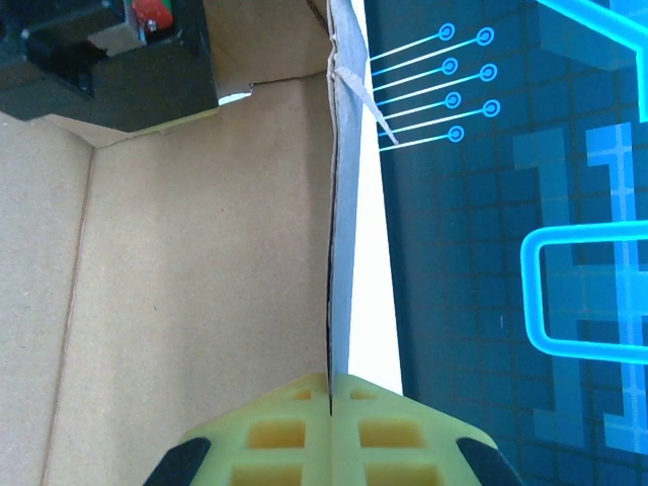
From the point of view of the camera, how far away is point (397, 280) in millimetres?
499

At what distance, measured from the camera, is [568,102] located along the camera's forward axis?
14.65 inches

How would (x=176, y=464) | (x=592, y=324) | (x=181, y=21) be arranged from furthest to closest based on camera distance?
(x=592, y=324)
(x=181, y=21)
(x=176, y=464)

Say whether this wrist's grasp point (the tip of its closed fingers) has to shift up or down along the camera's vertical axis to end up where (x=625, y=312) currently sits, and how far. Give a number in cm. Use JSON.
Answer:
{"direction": "down", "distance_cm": 2.6}

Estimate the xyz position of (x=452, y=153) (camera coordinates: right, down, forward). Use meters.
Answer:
(0.141, -0.105, 0.442)

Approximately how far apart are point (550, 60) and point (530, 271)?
208 mm

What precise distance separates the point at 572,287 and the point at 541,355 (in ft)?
0.264

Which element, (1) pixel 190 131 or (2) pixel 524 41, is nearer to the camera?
(1) pixel 190 131

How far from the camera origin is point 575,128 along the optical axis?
37.1 cm

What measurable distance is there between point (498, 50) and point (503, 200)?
154 mm

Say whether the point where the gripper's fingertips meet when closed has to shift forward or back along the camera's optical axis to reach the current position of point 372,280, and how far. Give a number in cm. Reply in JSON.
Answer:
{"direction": "forward", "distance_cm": 35.0}

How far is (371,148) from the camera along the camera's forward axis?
45.5cm

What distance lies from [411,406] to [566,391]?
1.380ft

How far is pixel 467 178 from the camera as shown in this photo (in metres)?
0.436

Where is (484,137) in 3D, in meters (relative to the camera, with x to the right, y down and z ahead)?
(0.169, -0.117, 0.420)

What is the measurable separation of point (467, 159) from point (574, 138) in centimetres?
10.1

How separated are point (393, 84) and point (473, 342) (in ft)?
1.040

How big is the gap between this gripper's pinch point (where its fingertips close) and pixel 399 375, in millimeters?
420

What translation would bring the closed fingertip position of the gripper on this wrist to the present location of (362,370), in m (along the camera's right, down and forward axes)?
(0.038, 0.096, 0.327)

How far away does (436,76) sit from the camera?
0.441m

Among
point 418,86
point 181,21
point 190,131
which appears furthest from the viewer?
point 418,86

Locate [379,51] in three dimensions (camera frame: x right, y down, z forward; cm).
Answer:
(6.5, -23.7, 47.7)

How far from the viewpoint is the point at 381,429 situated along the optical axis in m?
0.072

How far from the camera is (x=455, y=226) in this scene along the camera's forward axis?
0.450 metres

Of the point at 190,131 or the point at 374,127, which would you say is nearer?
the point at 190,131

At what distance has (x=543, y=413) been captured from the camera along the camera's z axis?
0.418 m

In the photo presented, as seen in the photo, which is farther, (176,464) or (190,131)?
(190,131)
